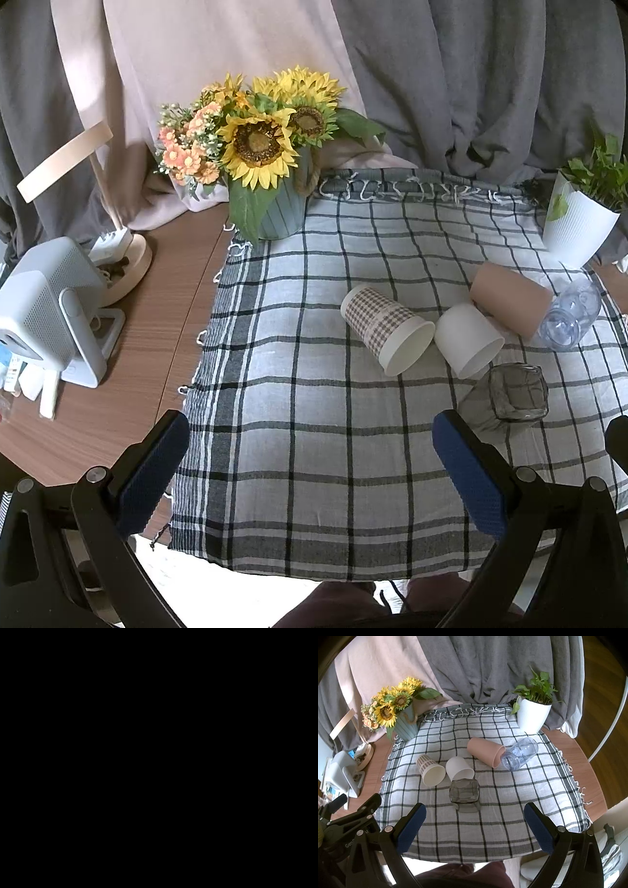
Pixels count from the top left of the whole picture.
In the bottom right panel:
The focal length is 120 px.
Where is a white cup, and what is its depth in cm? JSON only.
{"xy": [459, 768], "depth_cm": 30.4}
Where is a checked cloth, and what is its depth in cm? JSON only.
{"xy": [492, 820], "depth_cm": 28.5}
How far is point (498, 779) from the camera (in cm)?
35.3
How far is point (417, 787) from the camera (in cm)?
35.3
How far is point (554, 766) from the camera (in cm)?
35.8
